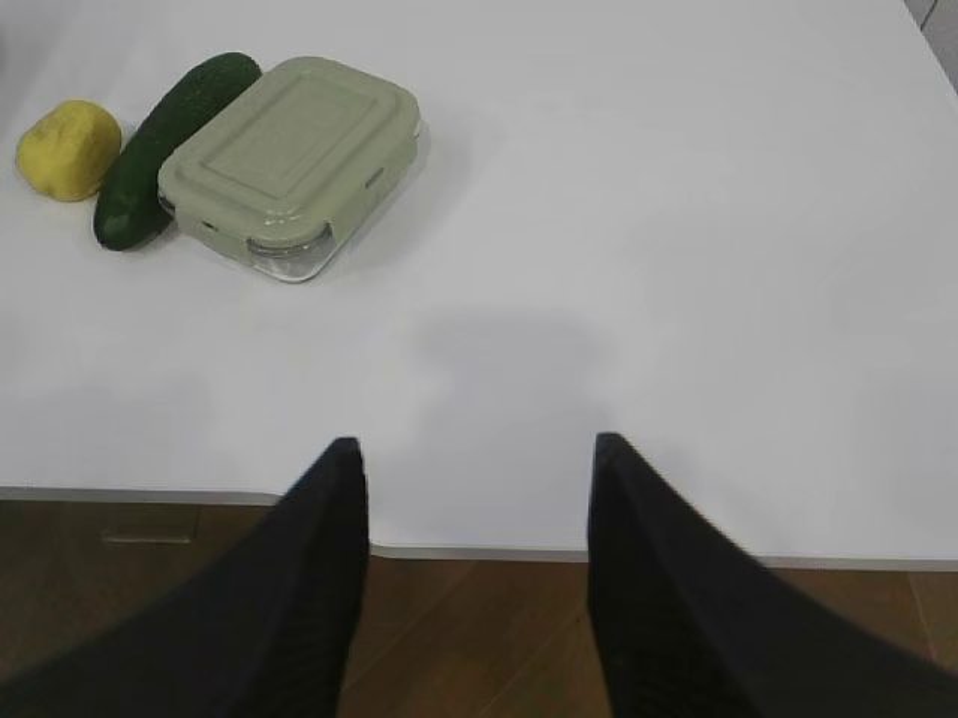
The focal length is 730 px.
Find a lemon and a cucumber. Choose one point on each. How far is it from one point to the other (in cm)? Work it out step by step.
Lemon: pixel (68, 150), depth ≈ 43.0 cm
Cucumber: pixel (130, 217), depth ≈ 41.6 cm
Gap in the image plane ≈ 5.9 cm
Depth gap = 43.0 - 41.6 = 1.4 cm
Distance = sqrt(gap in the image plane^2 + depth gap^2) = sqrt(5.9^2 + 1.4^2) = 6.1 cm
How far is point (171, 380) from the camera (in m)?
0.383
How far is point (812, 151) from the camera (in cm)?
49.2
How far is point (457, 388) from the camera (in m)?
0.383
